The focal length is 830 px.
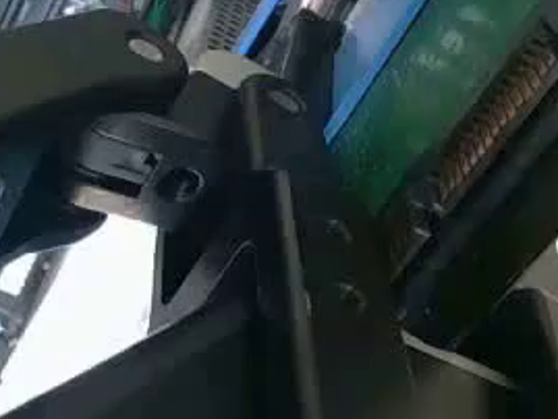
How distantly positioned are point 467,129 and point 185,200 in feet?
0.132

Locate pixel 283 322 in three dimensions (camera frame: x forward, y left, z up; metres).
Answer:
(0.079, -0.001, -0.010)

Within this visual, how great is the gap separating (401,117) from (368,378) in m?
0.058

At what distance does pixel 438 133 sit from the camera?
0.116 meters

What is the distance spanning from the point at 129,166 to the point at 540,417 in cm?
6.1

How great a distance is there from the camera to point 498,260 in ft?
0.365

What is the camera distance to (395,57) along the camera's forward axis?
13.2cm

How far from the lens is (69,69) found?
0.326 feet

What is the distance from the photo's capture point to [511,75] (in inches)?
4.15

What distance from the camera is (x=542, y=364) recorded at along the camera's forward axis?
9.5 centimetres

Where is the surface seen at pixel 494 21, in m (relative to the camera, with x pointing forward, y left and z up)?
(0.111, -0.030, 0.026)

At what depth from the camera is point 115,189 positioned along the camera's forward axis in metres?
0.114

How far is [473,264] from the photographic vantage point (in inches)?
4.42

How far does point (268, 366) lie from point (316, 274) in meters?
0.011

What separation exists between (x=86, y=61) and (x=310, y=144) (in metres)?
0.030

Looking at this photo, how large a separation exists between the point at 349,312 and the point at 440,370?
18 millimetres

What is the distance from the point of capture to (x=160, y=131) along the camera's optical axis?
0.364 ft

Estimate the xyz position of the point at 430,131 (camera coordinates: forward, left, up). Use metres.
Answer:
(0.117, -0.022, 0.011)
